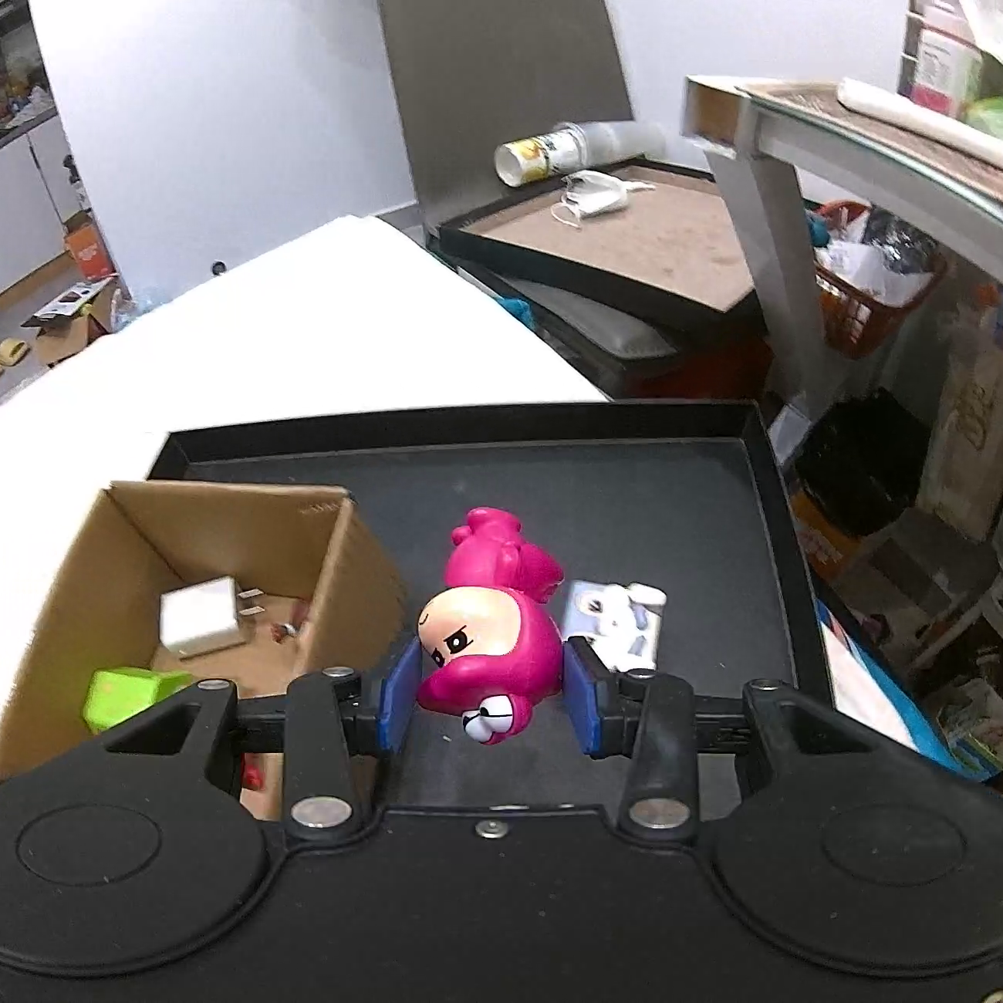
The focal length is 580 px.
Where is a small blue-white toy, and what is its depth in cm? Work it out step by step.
Location: (619, 618)
Edges: (563, 617), (659, 632)
Apparent size = sqrt((659 - 563)^2 + (632 - 617)^2) = 97 px
Physical size ≈ 4.4 cm
Distance from the camera = focal length * physical size / apparent size = 580 * 4.4 / 97 = 26.3 cm
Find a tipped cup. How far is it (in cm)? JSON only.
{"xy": [538, 159], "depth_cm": 65.7}
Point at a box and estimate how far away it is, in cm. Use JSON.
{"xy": [206, 556], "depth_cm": 28.4}
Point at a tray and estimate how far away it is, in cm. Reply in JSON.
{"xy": [630, 502], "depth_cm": 33.0}
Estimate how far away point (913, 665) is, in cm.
59.3
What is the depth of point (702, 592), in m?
0.294
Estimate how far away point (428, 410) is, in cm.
34.6
